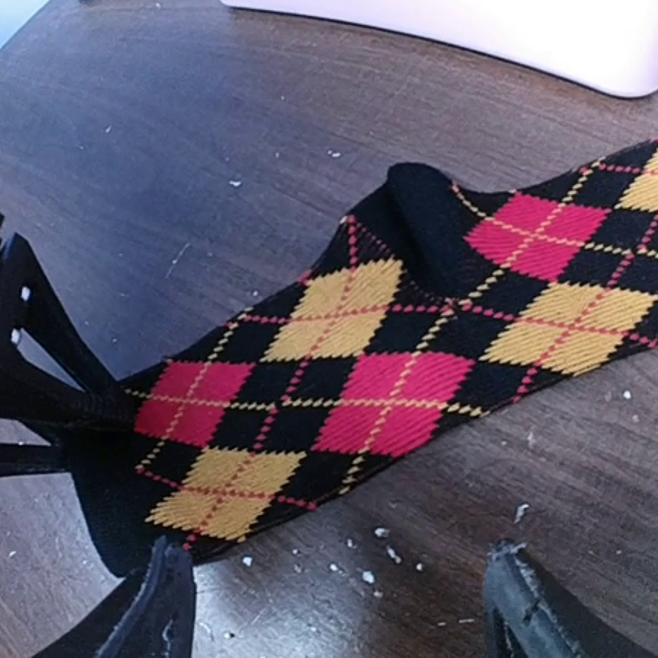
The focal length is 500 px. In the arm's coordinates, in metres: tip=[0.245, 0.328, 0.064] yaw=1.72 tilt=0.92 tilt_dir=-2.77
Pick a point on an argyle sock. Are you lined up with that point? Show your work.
Argyle sock: pixel (453, 301)
Spot straight below the gripper: (386, 559)
Error right in the image ≈ 0.028 m
Error up in the image ≈ 0.080 m
Image right, in the arm's axes = (cos(yaw), sin(yaw)) = (cos(1.72), sin(1.72)) = (-0.149, 0.989)
Image up, in the arm's axes = (-sin(yaw), cos(yaw)) = (-0.989, -0.149)
Move = error right · image right + error up · image up = 0.028 · (-0.149, 0.989) + 0.080 · (-0.989, -0.149) = (-0.083, 0.016) m
Goal = tip + move = (0.245, 0.328) + (-0.083, 0.016) = (0.162, 0.344) m
Length of the move = √((-0.083)² + 0.016²) = 0.085 m
Lined up (within 0.02 m)? 0.085 ≥ 0.02, so no
